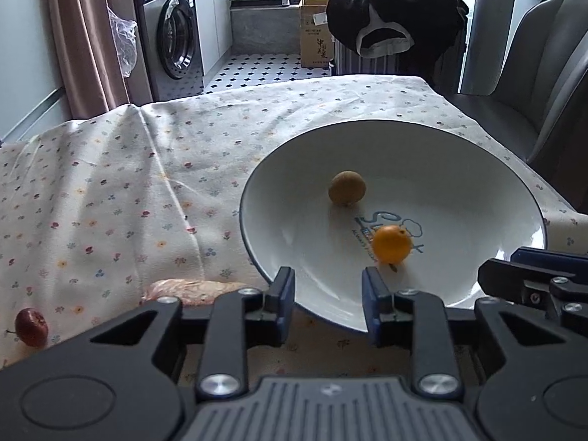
Splitting the image down the middle and listing items per half, on which half's list, right or left, does the wide white ceramic plate at (x=459, y=164) appear?
=> right
After rotating the image 360 degrees, does the brown kiwi-like fruit at (x=347, y=187) appear to the left of the small dark-red fruit at (x=32, y=326)?
=> no
Is the small round orange fruit at (x=392, y=244) more or less of a hazard to an arm working on the right side of the view than to one on the left?
=> more
A tight bounding box around the small dark-red fruit at (x=32, y=326) must grow to also include the brown kiwi-like fruit at (x=347, y=187). Which side edge has to be pushed outward, the left or right one?
=> right
In a per-half count of items, which half's total, right or left, does the wide white ceramic plate at (x=459, y=164) not add to?
=> left
